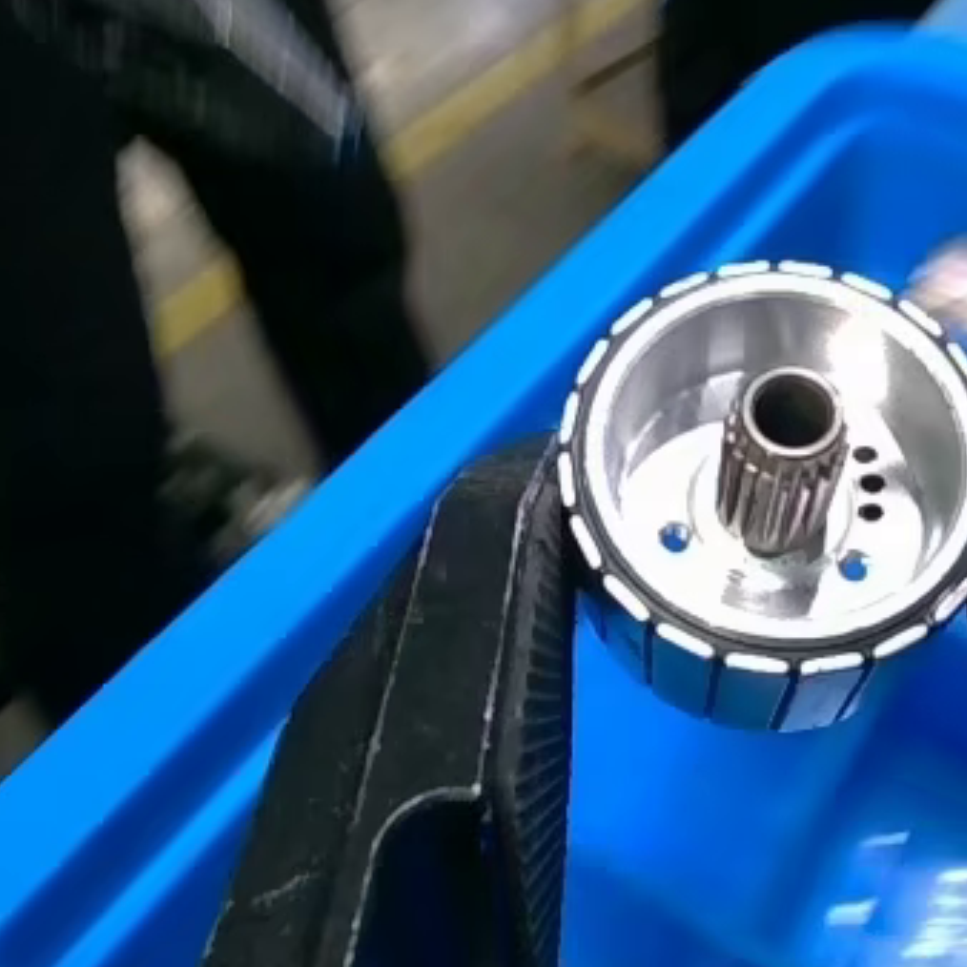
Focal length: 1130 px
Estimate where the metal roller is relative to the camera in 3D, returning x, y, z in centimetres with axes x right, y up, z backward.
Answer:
[1.1, -0.6, -8.4]
